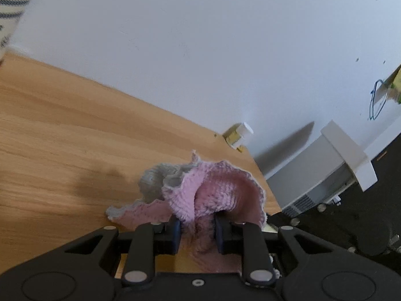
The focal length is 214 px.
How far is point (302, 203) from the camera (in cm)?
63.9
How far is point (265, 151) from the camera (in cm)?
75.4
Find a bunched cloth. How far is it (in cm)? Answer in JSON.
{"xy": [199, 191], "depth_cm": 12.7}
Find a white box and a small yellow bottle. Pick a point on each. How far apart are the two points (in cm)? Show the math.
White box: at (329, 165), depth ~ 57.3 cm
Small yellow bottle: at (238, 134), depth ~ 56.1 cm
Difference in the image plane ~ 30.6 cm
Depth difference = 57.3 - 56.1 = 1.2 cm
Distance = sqrt(difference in the image plane**2 + depth difference**2) = sqrt(30.6**2 + 1.2**2) = 30.6 cm
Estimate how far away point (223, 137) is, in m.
0.583
